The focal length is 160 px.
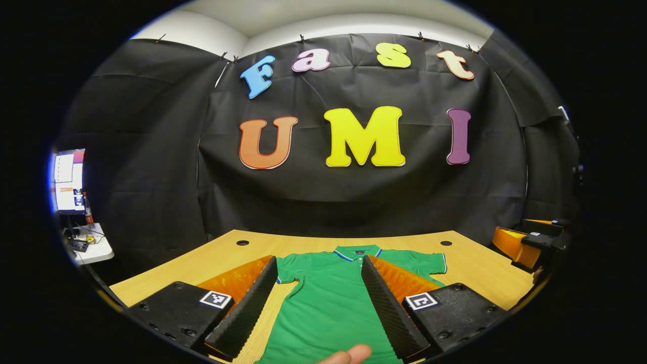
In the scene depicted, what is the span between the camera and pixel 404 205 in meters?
0.62

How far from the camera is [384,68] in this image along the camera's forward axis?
19.77 inches

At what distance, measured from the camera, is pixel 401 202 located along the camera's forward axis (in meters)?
0.62

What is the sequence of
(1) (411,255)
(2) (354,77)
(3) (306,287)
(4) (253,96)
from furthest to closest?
(4) (253,96), (2) (354,77), (1) (411,255), (3) (306,287)

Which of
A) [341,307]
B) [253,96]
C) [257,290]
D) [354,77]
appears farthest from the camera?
[253,96]

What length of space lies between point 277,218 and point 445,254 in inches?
28.85

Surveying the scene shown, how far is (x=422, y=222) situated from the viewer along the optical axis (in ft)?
2.01

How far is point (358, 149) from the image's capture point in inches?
24.54

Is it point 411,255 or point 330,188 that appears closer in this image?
point 411,255

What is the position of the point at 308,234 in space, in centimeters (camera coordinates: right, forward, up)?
(-6.5, 72.6, -26.5)

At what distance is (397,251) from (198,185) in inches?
39.79

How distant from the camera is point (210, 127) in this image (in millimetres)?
691

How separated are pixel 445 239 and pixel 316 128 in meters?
0.78

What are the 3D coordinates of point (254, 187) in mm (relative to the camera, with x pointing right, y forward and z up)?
(-321, 718, -14)

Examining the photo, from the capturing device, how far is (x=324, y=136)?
2.173 ft

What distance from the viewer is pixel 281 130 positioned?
0.69m

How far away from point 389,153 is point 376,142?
0.07m

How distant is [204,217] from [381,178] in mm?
954

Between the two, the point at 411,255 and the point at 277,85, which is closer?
the point at 411,255

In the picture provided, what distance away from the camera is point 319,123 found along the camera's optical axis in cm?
65.9

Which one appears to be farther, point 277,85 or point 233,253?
point 277,85

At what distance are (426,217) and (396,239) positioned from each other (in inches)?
7.24

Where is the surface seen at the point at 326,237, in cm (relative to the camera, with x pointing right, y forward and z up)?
(1.9, 67.1, -26.0)
